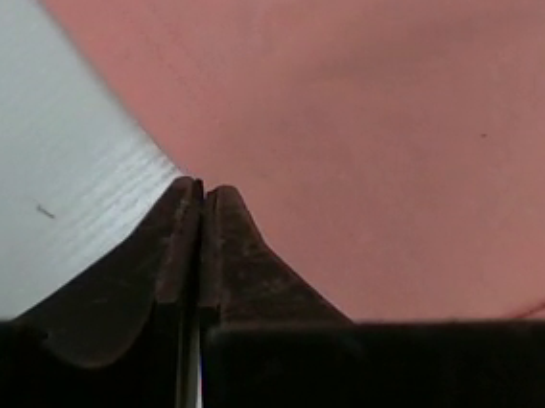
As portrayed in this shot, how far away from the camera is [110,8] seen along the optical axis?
8.90 inches

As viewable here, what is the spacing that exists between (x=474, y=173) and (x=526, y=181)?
0.051 feet

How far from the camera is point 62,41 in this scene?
0.228 meters

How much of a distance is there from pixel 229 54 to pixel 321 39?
0.028 m

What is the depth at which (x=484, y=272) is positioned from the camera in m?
0.234

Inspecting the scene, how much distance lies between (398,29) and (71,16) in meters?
0.101

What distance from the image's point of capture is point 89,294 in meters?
0.091

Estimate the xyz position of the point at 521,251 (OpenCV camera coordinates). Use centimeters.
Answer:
(7.4, 1.4, 23.2)

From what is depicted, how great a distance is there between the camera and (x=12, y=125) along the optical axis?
9.17 inches

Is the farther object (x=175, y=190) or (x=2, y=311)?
(x=2, y=311)

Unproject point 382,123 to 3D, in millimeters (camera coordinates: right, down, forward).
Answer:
(33, -25, 228)

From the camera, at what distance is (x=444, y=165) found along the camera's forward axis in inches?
9.04

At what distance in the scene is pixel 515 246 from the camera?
232 millimetres

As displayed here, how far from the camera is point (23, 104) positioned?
0.761ft

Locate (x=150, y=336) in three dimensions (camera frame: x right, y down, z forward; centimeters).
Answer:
(-1.2, 1.3, 7.7)

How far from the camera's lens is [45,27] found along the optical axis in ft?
0.748

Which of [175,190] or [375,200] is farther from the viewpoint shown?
[375,200]

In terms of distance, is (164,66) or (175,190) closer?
(175,190)

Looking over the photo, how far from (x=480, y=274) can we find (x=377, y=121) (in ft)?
0.183

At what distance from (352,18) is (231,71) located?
0.132 ft
